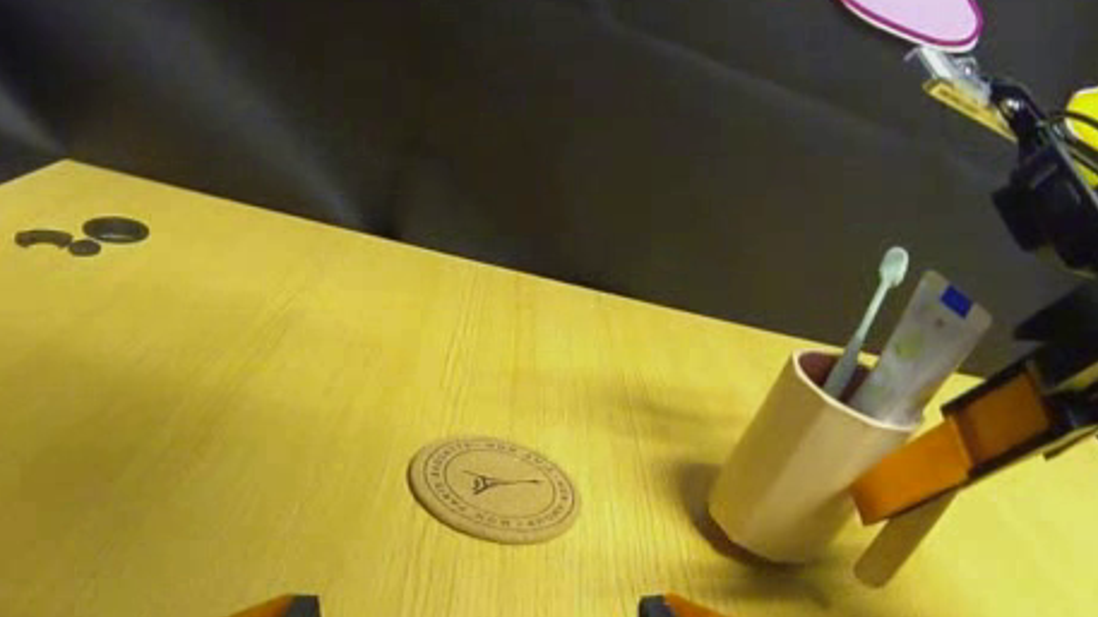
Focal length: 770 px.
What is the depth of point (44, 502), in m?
0.271
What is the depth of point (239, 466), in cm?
33.9
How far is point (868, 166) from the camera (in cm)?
61.5
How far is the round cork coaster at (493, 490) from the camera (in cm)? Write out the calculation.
Real size ≈ 9.0 cm
Edges: (407, 468), (577, 511)
Apparent size = √((577 − 407)² + (511 − 468)²) = 175 px
Distance from the camera = focal length × real size / apparent size = 770 × 9.0 / 175 = 39.6 cm
